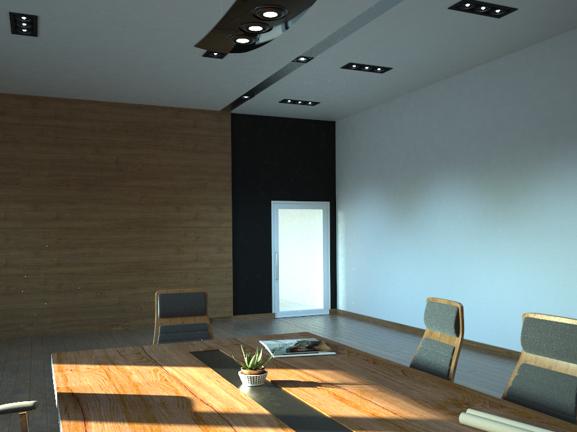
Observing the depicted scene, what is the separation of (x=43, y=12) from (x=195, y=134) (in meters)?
4.40

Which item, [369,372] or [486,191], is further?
[486,191]

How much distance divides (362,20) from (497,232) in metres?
3.14

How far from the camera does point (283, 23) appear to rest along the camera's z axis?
2.81 m

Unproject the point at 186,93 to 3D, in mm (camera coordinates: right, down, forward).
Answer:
(-1564, -1872, 9012)

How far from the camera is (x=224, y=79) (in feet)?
27.0

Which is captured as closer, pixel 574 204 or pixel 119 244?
pixel 574 204

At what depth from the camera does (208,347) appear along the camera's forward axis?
3789 millimetres

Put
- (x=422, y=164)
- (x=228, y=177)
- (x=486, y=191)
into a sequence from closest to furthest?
(x=486, y=191)
(x=422, y=164)
(x=228, y=177)

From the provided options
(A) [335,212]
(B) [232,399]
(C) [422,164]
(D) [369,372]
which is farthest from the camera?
(A) [335,212]

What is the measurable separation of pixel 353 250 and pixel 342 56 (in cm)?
429

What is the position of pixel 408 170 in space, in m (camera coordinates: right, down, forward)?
(1.87, -0.71, 9.06)

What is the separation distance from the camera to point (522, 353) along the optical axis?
2.97 metres

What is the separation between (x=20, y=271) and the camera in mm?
8903

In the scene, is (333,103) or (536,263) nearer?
(536,263)

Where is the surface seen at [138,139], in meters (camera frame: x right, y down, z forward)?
(-2.48, -1.26, 9.69)

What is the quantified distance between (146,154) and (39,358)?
381 centimetres

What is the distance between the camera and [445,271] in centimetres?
821

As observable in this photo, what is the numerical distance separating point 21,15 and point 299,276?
6.59 metres

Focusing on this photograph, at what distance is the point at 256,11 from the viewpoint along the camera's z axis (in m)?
2.65

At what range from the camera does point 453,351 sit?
338cm

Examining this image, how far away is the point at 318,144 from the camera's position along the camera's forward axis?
36.5ft

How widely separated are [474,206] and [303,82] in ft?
9.70
